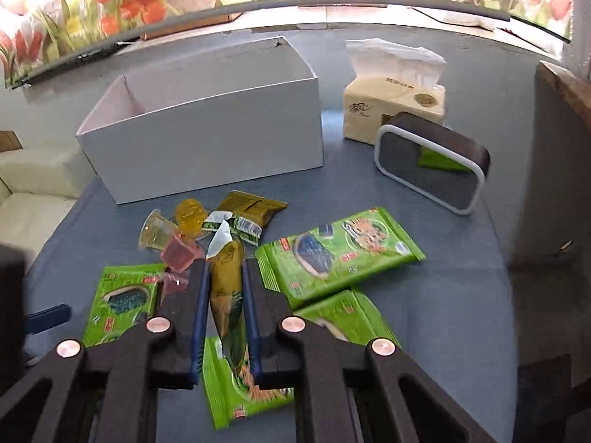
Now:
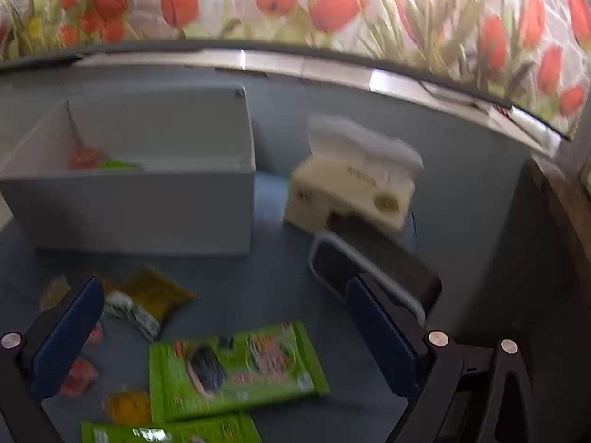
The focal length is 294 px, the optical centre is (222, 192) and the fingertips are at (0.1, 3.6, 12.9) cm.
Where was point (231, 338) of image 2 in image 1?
[329, 225]
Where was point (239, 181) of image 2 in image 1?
[305, 90]
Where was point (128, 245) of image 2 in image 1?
[209, 178]
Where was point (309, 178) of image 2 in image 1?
[359, 91]
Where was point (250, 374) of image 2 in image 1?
[354, 251]
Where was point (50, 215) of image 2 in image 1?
[134, 159]
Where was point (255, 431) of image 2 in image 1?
[371, 304]
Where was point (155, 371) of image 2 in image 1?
[267, 269]
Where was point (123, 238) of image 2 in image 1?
[203, 172]
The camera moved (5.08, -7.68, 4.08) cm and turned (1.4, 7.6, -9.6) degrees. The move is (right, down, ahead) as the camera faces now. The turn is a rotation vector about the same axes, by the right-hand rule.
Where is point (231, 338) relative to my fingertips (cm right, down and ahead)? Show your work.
In image 1: (329, 225)
Lens distortion: too large to triangulate
Depth by eye ~ 23.8 cm
Right of the camera ~ 0.8 cm
Down from the camera ~ 12.9 cm
From the fingertips = (right, down, depth) - fingertips = (0.8, 12.9, 23.8) - (0.1, 3.6, 12.9) = (0.7, 9.3, 10.9) cm
If I closed now, would that point be between the fingertips? no
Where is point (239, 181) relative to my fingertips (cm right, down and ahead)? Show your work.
In image 1: (305, 90)
Lens distortion: too large to triangulate
Depth by eye ~ 25.5 cm
Right of the camera = (x - centre x) * depth / focal length = (239 - 222) * 25.5 / 294 = 1.5 cm
Down from the camera = (y - centre y) * depth / focal length = (181 - 192) * 25.5 / 294 = -1.0 cm
From the fingertips = (right, down, depth) - fingertips = (1.5, -1.0, 25.5) - (0.1, 3.6, 12.9) = (1.4, -4.6, 12.6) cm
If I closed now, would that point be between the fingertips? no
